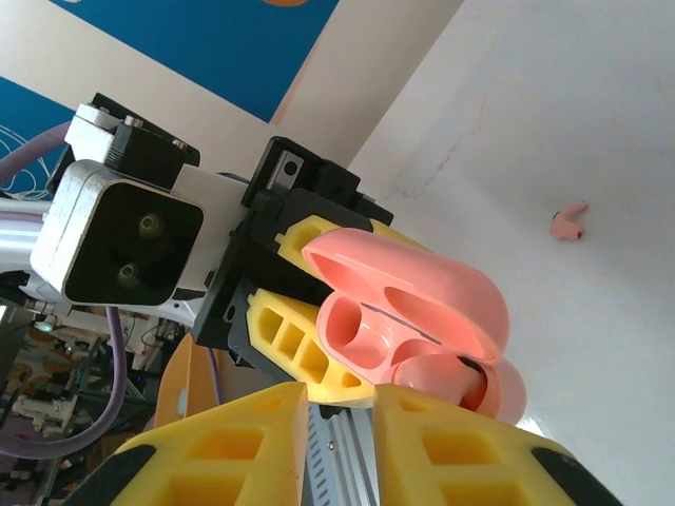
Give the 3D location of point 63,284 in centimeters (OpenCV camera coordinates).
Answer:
(-8.1, 1.0, 12.3)

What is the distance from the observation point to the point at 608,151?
303 mm

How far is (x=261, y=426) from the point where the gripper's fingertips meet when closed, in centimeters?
2.8

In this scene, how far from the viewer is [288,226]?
156mm

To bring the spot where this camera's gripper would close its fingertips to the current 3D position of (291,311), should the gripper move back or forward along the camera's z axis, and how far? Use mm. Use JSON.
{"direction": "forward", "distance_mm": 51}

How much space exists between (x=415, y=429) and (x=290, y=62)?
63.7cm

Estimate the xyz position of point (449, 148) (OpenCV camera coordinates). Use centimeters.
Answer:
(13.0, -11.6, 46.3)

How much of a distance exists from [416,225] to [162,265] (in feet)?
1.159

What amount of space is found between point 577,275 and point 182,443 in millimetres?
299

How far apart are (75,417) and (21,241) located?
3364 millimetres

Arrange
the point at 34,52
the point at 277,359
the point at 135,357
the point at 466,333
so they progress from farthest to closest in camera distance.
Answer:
the point at 135,357 → the point at 34,52 → the point at 277,359 → the point at 466,333

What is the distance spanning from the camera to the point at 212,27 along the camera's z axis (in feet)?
1.872

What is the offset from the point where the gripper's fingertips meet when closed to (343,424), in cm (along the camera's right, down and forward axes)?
(0.8, 15.2, 35.0)

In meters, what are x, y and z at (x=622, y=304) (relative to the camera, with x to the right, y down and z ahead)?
(0.182, 0.033, 0.258)

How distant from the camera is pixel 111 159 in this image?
0.447 feet

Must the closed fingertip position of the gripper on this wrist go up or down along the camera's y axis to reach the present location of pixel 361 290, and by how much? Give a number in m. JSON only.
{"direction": "up", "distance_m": 0.023}

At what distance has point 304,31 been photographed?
1.959 feet

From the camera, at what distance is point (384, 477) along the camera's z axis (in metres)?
0.076

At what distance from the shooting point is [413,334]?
10.6 centimetres

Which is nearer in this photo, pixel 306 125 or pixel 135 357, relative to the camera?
pixel 306 125

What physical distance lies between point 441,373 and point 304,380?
0.188 feet

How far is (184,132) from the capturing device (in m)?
0.644

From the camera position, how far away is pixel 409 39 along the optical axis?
63.4 centimetres

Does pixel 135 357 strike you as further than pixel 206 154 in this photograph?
Yes

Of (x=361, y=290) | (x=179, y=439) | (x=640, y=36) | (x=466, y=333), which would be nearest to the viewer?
(x=179, y=439)

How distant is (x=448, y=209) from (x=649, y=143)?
0.587 feet

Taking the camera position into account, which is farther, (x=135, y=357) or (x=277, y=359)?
(x=135, y=357)
